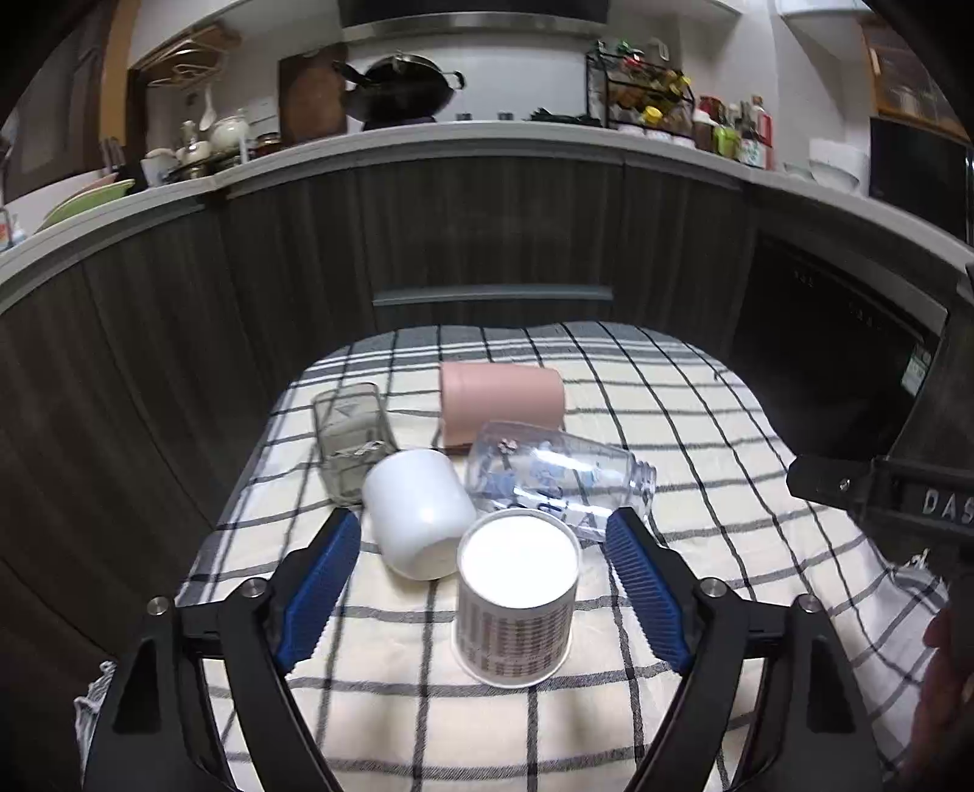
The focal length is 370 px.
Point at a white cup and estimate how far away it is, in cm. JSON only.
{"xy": [420, 512], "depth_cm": 20.6}
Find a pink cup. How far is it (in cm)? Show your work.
Position in the image: (503, 399)
Opposite edges: (440, 407), (565, 407)
Apparent span = 565 - 440 = 125 px
Actual span ~ 10.8 cm
Distance from the camera = focal length * actual span / apparent span = 370 * 10.8 / 125 = 32.0 cm
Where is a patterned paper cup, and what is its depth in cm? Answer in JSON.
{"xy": [516, 601], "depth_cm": 12.8}
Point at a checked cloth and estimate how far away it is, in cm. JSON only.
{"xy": [700, 427], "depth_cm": 35.0}
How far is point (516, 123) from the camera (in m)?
0.59
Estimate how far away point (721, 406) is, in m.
0.38
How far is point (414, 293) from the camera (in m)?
0.85
